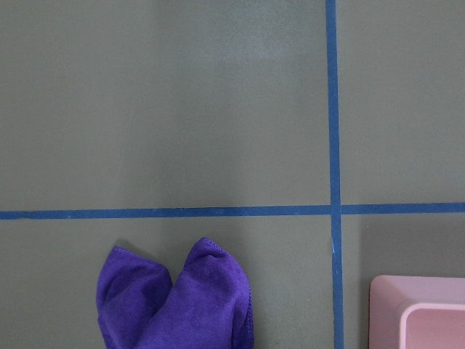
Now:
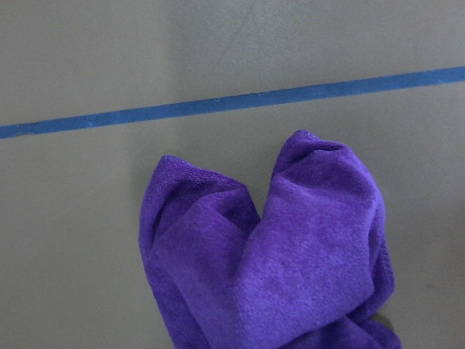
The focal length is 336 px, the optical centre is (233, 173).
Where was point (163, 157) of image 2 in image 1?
[114, 248]
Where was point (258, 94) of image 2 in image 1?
[180, 208]
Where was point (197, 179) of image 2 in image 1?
[135, 265]
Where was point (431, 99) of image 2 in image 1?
[289, 224]
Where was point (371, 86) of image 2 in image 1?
[253, 212]
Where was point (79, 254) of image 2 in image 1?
[57, 302]
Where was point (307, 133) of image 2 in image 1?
[208, 240]
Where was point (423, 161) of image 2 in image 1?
[282, 264]
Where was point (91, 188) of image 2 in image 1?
[67, 259]
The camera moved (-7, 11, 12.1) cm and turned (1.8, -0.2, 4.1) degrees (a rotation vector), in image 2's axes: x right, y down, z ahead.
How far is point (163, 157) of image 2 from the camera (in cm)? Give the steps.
In image 1: (114, 248)
Lens distortion: small
Corrected for the turn = (114, 248) rotated by (-1.8, 0.2, -4.1) degrees = (120, 267)
Shift in y = 267 − 157 = 110 px
Pixels from centre = 267 − 173 = 94 px
Depth = (focal length × move down − pixels from centre × move ahead) ÷ shift = (336 × 11 − 94 × 12.1) ÷ 110 = (3696 − 1137.4) ÷ 110 = 2558.6 ÷ 110 = 23.3 cm
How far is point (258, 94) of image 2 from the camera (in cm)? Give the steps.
In image 1: (180, 208)
Lens distortion: small
Corrected for the turn = (180, 208) rotated by (-1.8, 0.2, -4.1) degrees = (184, 222)
Shift in y = 222 − 94 = 128 px
Pixels from centre = 222 − 173 = 49 px
Depth = (focal length × move down − pixels from centre × move ahead) ÷ shift = (336 × 11 − 49 × 12.1) ÷ 128 = (3696 − 592.9) ÷ 128 = 3103.1 ÷ 128 = 24.2 cm
